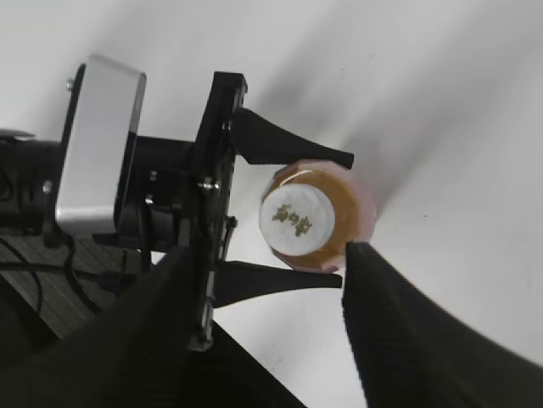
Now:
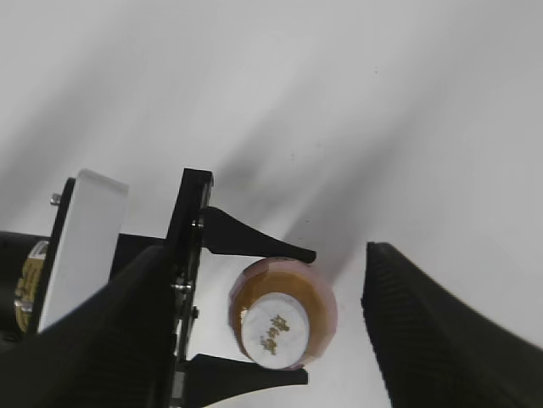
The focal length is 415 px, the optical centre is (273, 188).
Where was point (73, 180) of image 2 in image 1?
[84, 65]
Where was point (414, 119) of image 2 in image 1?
[483, 18]
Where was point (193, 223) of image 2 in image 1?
[223, 127]
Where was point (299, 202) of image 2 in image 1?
[348, 122]
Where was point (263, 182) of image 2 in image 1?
[310, 102]
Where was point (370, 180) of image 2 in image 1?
[429, 93]
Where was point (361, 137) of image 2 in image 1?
[418, 44]
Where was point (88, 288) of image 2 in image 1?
[103, 170]
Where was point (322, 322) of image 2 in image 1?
[355, 221]
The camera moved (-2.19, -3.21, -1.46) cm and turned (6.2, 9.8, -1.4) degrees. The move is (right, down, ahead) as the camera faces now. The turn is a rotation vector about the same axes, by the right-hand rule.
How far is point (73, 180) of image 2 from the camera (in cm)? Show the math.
Same point in image 1: (84, 65)
Lens distortion: small
Without the rotation = (84, 65) rotated by (-6.2, -9.8, 1.4) degrees = (0, 97)
Parallax in y = 97 - 180 = -83 px
Pixels from centre = 97 - 188 = -91 px
Depth = (focal length · move down - pixels from centre · move ahead) / parallax = (415 · (-3.21) - (-91) · (-1.46)) / (-83) = (-1332.15 - 132.86) / (-83) = -1465.01 / (-83) = 17.7 cm
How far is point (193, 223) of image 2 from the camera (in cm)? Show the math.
Same point in image 1: (223, 127)
Lens distortion: small
Without the rotation = (223, 127) rotated by (-6.2, -9.8, 1.4) degrees = (151, 169)
Parallax in y = 169 - 223 = -54 px
Pixels from centre = 169 - 188 = -19 px
Depth = (focal length · move down - pixels from centre · move ahead) / parallax = (415 · (-3.21) - (-19) · (-1.46)) / (-54) = (-1332.15 - 27.74) / (-54) = -1359.89 / (-54) = 25.2 cm
